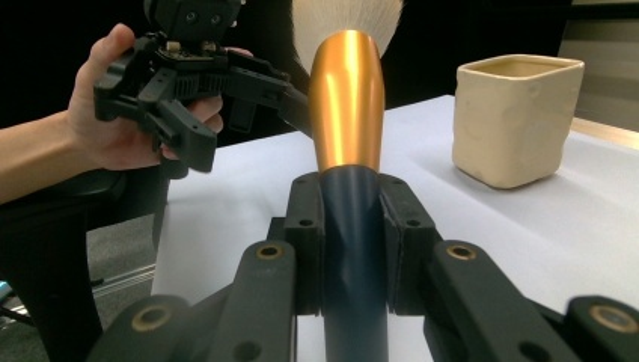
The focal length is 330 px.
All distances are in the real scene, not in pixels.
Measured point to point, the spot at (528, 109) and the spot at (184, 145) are 10.5 inches apart.
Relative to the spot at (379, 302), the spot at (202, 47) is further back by 6.3 inches.
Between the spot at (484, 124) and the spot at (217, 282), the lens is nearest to the spot at (217, 282).
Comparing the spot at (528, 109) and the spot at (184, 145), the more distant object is the spot at (528, 109).
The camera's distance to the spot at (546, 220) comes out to 10.5 inches.
